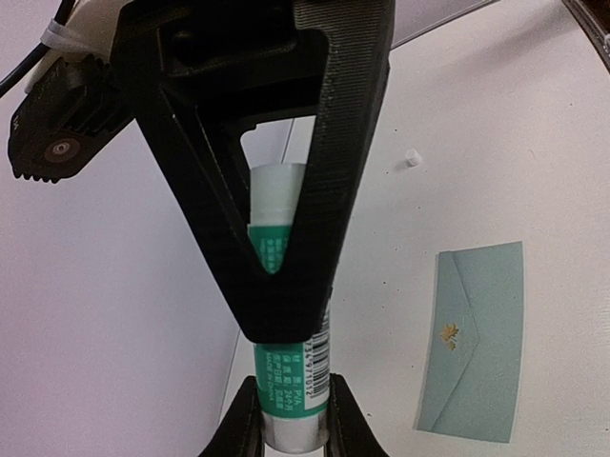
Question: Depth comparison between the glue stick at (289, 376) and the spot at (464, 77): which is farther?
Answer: spot at (464, 77)

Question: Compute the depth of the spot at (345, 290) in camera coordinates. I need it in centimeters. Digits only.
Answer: 48

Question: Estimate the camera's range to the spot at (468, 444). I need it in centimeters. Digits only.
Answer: 25

